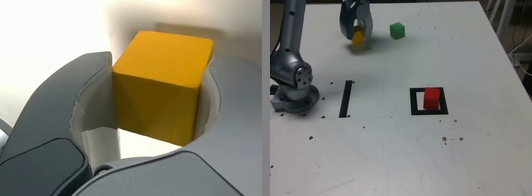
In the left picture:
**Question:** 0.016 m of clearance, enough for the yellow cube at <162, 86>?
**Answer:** Nope.

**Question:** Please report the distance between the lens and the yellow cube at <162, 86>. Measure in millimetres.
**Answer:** Roughly 102 mm.

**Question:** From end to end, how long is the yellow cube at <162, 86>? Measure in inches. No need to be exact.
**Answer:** Roughly 2 in.

